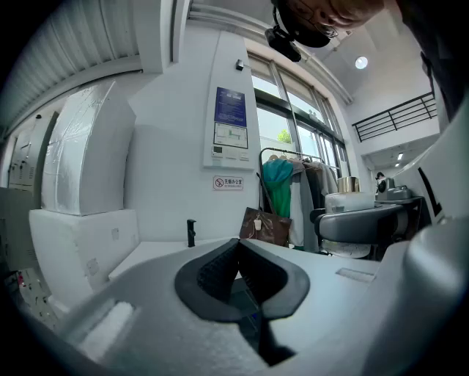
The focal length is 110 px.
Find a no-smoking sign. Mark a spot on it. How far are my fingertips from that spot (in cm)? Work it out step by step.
Where the fingertips would meet: pixel (243, 237), depth ≈ 11.0 cm
No-smoking sign: pixel (222, 183), depth ≈ 83.5 cm
Forward = object depth − fingertip depth = 83.5 − 11.0 = 72.5 cm
Right of the fingertips ≈ -10.8 cm
Down from the fingertips ≈ -7.7 cm
Distance = √(forward² + right² + down²) = √(72.5² + (-10.8)² + (-7.7)²) = 73.7 cm
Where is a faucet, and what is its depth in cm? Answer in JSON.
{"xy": [191, 233], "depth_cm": 61.6}
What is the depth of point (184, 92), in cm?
77.4
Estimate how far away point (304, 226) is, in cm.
71.0
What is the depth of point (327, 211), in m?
0.117
